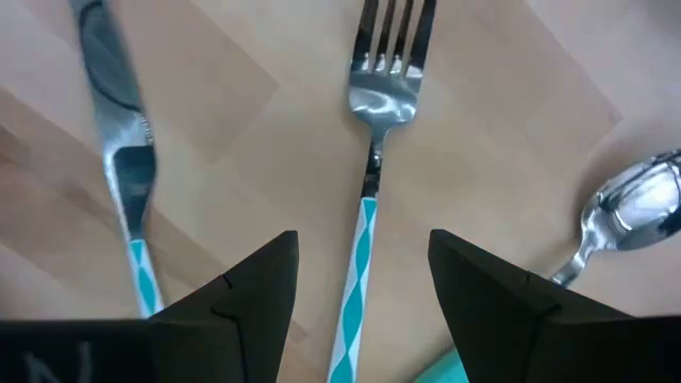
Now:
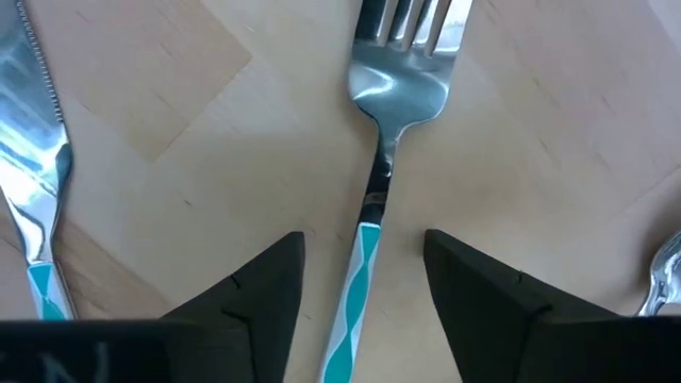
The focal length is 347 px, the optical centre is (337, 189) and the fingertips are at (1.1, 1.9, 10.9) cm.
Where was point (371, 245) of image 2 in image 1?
[370, 213]
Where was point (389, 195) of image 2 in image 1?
[381, 176]
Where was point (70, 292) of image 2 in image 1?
[155, 263]
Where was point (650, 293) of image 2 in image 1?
[582, 244]
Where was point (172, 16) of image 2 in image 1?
[226, 62]
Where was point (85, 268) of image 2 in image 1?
[165, 245]
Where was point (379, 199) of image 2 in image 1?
[374, 179]
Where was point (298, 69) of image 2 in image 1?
[313, 92]
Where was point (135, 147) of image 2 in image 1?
[202, 152]
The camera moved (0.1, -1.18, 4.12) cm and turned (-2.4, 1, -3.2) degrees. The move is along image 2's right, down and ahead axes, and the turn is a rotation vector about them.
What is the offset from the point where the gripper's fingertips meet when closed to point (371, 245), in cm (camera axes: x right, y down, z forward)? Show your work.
Match in image 1: (370, 213)
Lens distortion: small
With the camera's turn undone = (370, 213) rotated by (2.4, -1, 3.2) degrees = (363, 200)
Parallax in y = 200 - 245 = -45 px
Pixels from centre = 200 - 189 = 11 px
Depth = (focal length × move down - pixels from centre × move ahead) / parallax = (347 × (-1.18) - 11 × 4.12) / (-45) = (-409.46 - 45.32) / (-45) = -454.78 / (-45) = 10.1 cm
Right of the camera = (x - centre x) × depth / focal length = (371 - 337) × 10.1 / 347 = 1.0 cm
Down from the camera = (y - centre y) × depth / focal length = (245 - 189) × 10.1 / 347 = 1.6 cm
Offset = (right, down, depth) - fingertips = (1.0, 1.6, 10.1) - (1.1, 1.9, 10.9) = (-0.1, -0.3, -0.8) cm
Between the fingers? yes
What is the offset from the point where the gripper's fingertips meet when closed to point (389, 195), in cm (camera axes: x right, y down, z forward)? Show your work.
Match in image 1: (381, 176)
Lens distortion: small
With the camera's turn undone = (381, 176) rotated by (2.4, -1, 3.2) degrees = (376, 164)
Parallax in y = 164 - 195 = -31 px
Pixels from centre = 164 - 189 = -25 px
Depth = (focal length × move down - pixels from centre × move ahead) / parallax = (347 × (-1.18) - (-25) × 4.12) / (-31) = (-409.46 - (-103)) / (-31) = -306.46 / (-31) = 9.9 cm
Right of the camera = (x - centre x) × depth / focal length = (389 - 337) × 9.9 / 347 = 1.5 cm
Down from the camera = (y - centre y) × depth / focal length = (195 - 189) × 9.9 / 347 = 0.2 cm
Offset = (right, down, depth) - fingertips = (1.5, 0.2, 9.9) - (1.1, 1.9, 10.9) = (0.4, -1.7, -1.0) cm
Between the fingers? no
